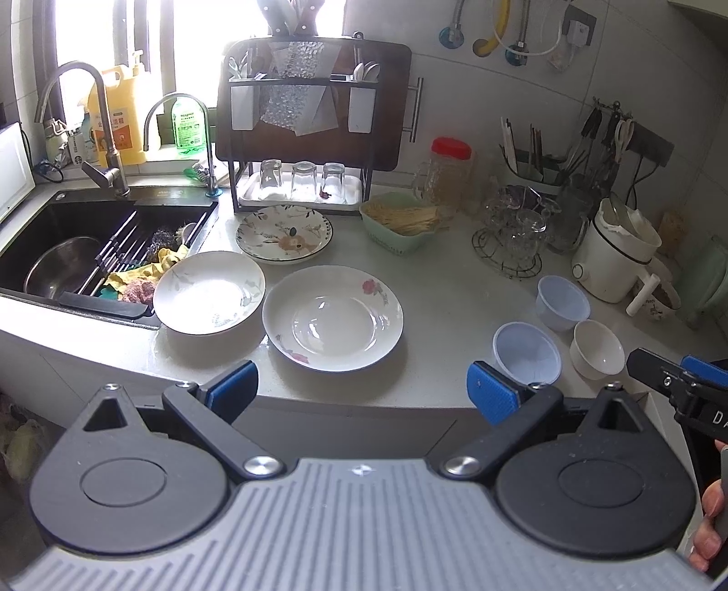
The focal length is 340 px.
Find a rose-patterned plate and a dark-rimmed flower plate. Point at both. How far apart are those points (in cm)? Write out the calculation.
Rose-patterned plate: at (332, 318), depth ~ 52.4 cm
Dark-rimmed flower plate: at (285, 234), depth ~ 66.6 cm
Gap across the image ~ 18.7 cm
Depth gap = 66.6 - 52.4 = 14.2 cm
Straight-line distance = sqrt(gap across the image**2 + depth gap**2) = sqrt(18.7**2 + 14.2**2) = 23.5 cm
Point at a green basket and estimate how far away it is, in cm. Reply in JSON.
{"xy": [401, 223], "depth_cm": 64.0}
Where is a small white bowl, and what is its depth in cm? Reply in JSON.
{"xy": [596, 348], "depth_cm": 51.8}
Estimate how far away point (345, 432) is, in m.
0.478
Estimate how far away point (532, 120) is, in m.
0.709
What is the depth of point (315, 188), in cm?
75.2
